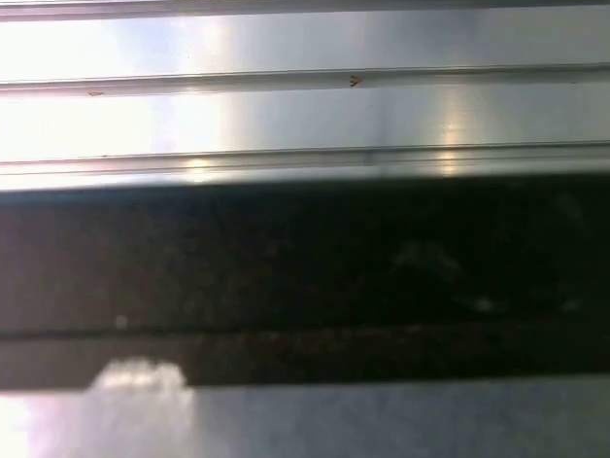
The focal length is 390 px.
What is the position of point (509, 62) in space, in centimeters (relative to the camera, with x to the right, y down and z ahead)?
(10.5, -8.5, 19.8)

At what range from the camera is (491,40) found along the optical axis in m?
0.198

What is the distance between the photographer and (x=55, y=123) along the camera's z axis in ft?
0.641

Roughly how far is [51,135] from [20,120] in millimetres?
18

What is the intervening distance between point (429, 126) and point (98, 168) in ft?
0.564

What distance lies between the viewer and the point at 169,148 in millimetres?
197

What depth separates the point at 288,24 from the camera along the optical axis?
0.645 feet

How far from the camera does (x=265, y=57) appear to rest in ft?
0.645

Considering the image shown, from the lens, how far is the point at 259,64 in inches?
7.73

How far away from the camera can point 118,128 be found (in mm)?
196

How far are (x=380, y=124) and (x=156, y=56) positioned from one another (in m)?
0.119

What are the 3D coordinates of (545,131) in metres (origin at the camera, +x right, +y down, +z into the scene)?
(0.124, -0.050, 0.198)

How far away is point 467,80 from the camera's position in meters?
0.199

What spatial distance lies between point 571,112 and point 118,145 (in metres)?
0.233
